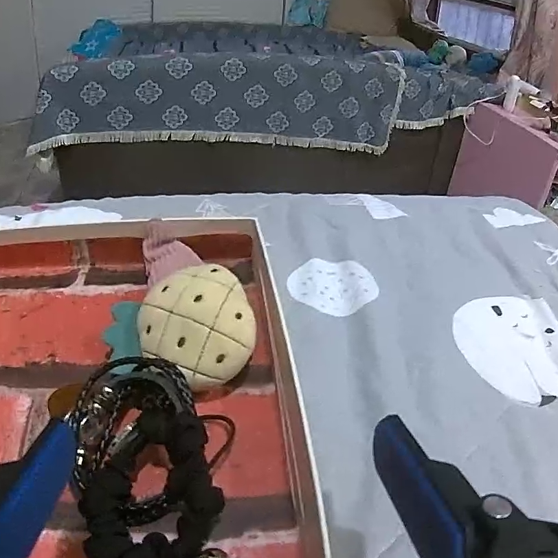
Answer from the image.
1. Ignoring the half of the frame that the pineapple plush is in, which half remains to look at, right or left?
Right
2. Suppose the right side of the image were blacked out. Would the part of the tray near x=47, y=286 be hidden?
No
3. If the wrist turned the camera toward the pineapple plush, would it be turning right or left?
Left
